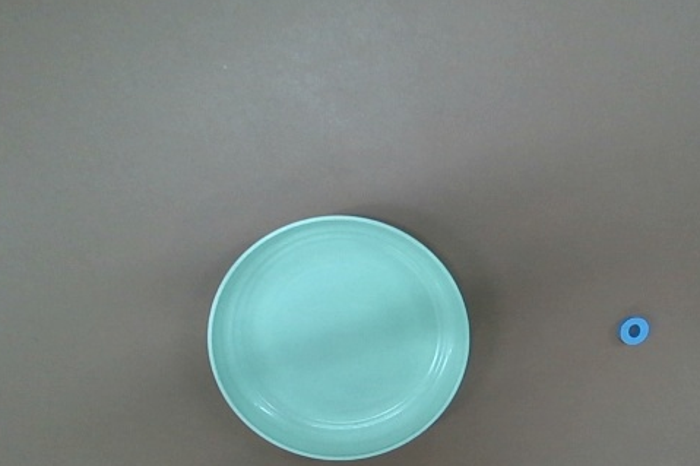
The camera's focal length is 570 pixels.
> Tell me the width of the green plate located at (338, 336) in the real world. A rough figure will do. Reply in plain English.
I'd put it at 20 cm.
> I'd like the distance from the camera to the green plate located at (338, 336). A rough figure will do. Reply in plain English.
The camera is 45 cm from the green plate located at (338, 336).
